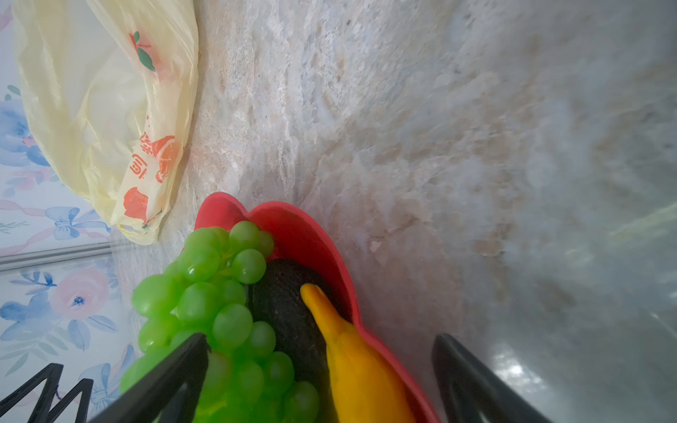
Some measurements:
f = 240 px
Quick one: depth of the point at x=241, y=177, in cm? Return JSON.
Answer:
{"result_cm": 23.4}
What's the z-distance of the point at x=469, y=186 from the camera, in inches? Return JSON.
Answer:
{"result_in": 4.4}
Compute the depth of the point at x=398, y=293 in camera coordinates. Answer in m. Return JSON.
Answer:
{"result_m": 0.138}
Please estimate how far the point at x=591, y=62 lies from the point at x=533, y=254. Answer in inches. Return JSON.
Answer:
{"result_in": 2.7}
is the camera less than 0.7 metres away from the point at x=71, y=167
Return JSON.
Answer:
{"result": true}
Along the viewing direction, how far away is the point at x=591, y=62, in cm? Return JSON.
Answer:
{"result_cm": 8.4}
